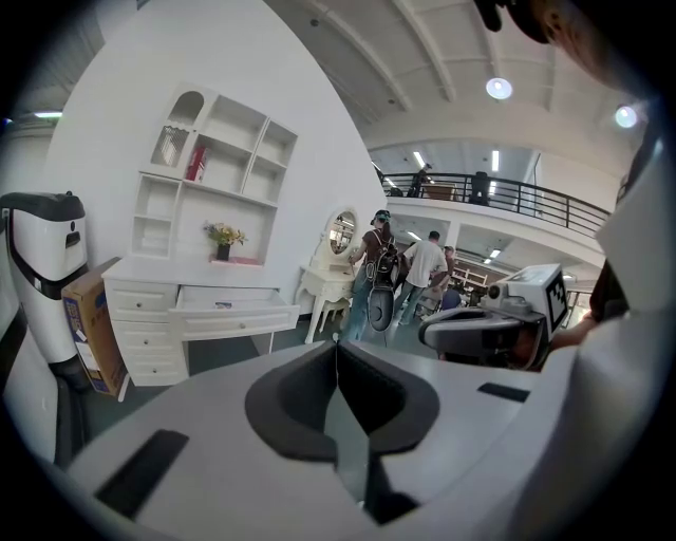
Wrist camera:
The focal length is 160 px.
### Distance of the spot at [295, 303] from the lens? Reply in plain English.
Maybe 182 cm.

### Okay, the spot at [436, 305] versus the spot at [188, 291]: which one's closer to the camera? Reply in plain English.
The spot at [188, 291].

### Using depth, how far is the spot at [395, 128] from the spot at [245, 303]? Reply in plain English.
approx 628 cm

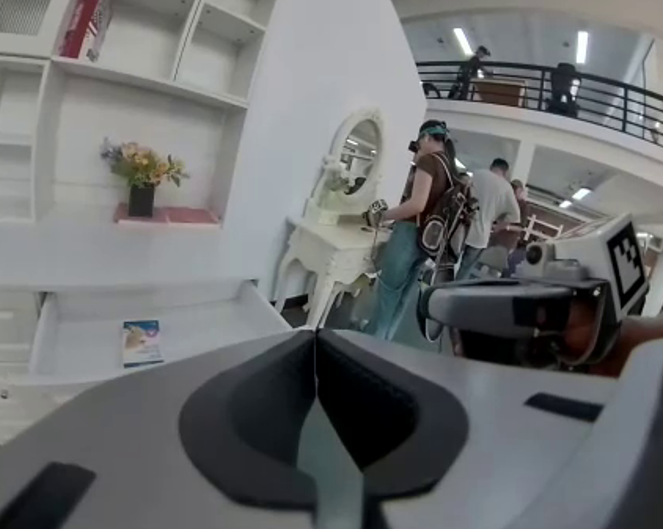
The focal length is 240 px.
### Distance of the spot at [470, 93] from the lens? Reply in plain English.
Maybe 323 cm.

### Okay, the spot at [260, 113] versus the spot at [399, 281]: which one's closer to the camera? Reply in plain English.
The spot at [260, 113].

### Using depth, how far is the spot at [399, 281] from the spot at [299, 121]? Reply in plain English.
approx 106 cm

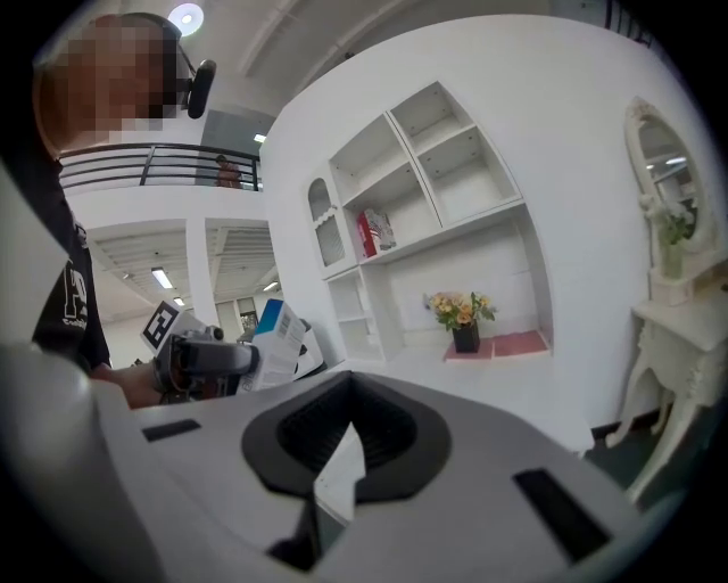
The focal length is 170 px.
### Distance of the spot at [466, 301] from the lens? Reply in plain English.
Maybe 51 cm.

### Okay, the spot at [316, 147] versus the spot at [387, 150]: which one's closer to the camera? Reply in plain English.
The spot at [387, 150].

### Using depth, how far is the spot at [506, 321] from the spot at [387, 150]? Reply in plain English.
approx 110 cm

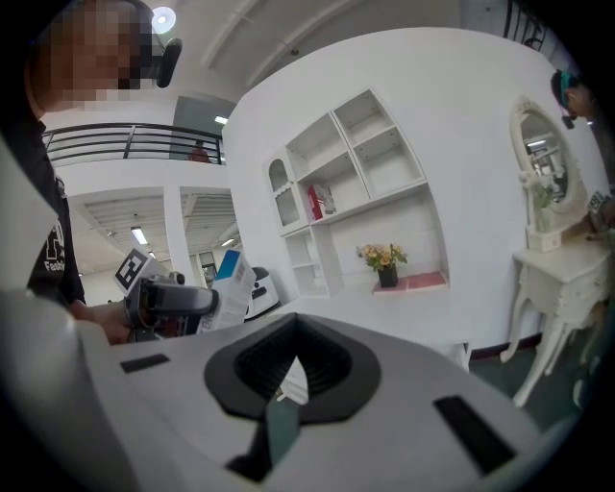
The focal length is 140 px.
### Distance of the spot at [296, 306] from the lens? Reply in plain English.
Maybe 96 cm.

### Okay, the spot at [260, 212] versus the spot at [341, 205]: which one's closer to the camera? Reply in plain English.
The spot at [341, 205].

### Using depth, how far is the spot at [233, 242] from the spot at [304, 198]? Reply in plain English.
approx 546 cm

